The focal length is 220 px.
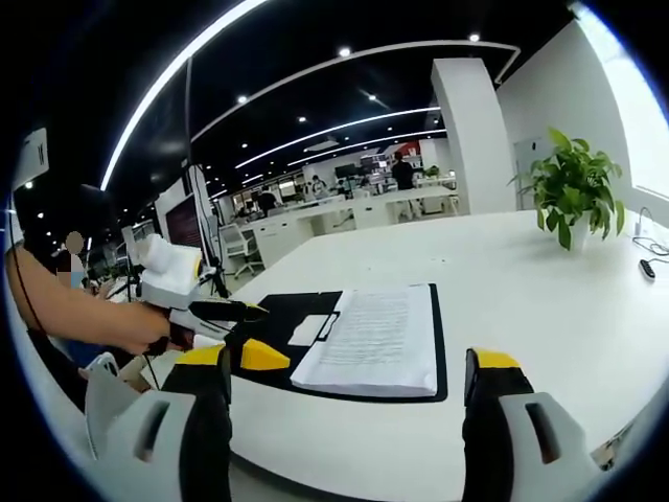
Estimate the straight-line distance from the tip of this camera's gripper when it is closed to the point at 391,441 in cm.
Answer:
16.6

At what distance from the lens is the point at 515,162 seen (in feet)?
8.132

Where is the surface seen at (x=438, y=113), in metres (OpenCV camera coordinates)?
(2.648, -4.002, 4.830)

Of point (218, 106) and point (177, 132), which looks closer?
point (177, 132)

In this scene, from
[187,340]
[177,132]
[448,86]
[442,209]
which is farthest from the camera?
[442,209]

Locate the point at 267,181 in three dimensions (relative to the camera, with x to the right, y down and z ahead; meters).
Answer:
(-2.136, -2.088, 5.651)

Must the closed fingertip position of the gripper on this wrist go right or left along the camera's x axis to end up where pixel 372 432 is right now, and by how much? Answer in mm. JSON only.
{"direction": "right", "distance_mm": 30}

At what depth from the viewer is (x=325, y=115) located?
4.049m

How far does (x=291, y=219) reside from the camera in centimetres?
276.5

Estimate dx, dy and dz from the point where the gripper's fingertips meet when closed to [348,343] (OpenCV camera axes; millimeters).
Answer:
(4, 88, 234)

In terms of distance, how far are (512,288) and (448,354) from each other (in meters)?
0.241

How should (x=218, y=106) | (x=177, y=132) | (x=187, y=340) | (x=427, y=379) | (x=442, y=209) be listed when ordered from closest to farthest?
1. (x=187, y=340)
2. (x=427, y=379)
3. (x=177, y=132)
4. (x=218, y=106)
5. (x=442, y=209)

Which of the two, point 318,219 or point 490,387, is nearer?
point 490,387

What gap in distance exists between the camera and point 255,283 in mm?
783

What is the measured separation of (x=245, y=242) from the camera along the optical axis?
3090mm

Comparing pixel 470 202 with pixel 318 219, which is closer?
pixel 470 202

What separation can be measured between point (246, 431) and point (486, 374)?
30.6cm

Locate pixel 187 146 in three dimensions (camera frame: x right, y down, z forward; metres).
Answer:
(-0.374, -0.263, 0.383)

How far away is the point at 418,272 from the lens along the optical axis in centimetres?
57.8

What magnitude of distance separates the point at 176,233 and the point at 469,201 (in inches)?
113.17

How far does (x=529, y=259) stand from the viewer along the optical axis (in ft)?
1.498

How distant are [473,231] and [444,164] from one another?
6.005 metres

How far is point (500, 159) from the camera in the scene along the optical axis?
2.067 meters

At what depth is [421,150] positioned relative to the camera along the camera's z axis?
5.565m

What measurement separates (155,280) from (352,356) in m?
0.295

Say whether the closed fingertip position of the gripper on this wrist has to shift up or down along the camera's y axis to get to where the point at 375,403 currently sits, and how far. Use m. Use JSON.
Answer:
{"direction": "down", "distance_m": 0.131}

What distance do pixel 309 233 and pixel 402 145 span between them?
4375 millimetres
